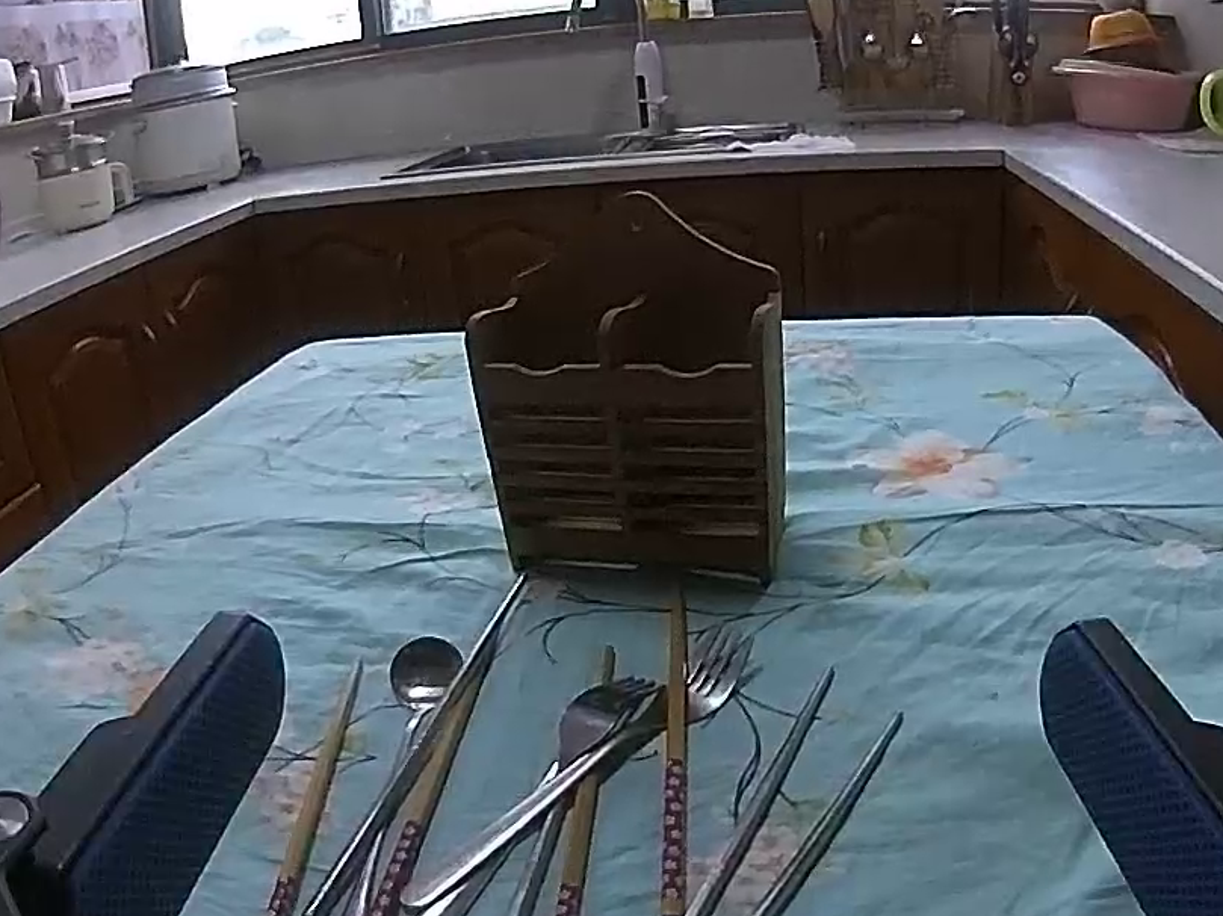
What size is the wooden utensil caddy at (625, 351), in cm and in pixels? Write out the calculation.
True span ≈ 17.8 cm
Opposite edges: (625, 195), (625, 564)
Span in the image = 564 − 195 = 369 px
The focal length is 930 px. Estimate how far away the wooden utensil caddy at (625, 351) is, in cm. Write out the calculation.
Depth = focal length × true span ÷ span in the image = 930 × 17.8 ÷ 369 = 44.9 cm
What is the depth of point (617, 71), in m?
1.95
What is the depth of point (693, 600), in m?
0.41
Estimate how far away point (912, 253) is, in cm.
146.3
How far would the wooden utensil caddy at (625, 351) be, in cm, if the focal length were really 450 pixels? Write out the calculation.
Depth = focal length × true span ÷ span in the image = 450 × 17.8 ÷ 369 = 21.7 cm
